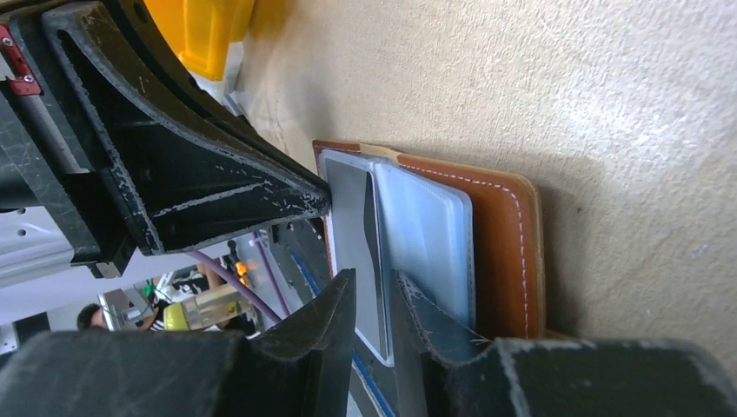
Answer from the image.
* **measured depth of the brown card holder located at column 502, row 193:** 90 millimeters
* **the brown card holder located at column 502, row 193 side-to-side offset:** Right: 32 millimeters
